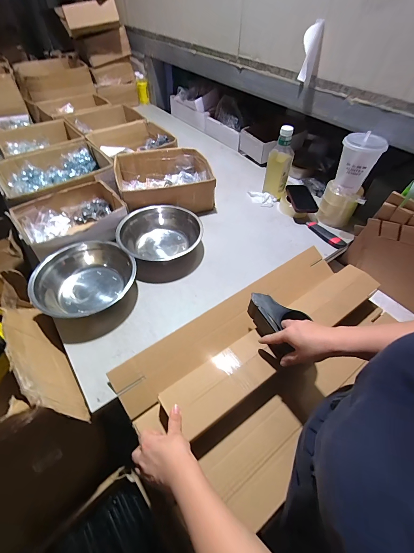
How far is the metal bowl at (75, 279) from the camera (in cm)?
67.9
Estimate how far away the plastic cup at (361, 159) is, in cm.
79.0
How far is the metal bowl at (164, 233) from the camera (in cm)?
80.4
